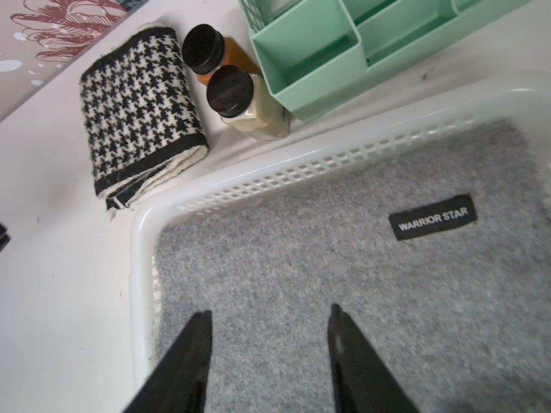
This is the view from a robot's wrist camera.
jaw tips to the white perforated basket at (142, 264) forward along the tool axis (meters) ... 0.134
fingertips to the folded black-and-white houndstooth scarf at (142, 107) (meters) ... 0.350
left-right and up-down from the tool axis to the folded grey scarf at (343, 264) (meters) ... right by 0.056, down by 0.067
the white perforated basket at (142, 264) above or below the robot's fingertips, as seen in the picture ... above
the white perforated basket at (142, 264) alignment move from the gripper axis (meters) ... left by 0.117, down by 0.107
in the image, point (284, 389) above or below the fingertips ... below
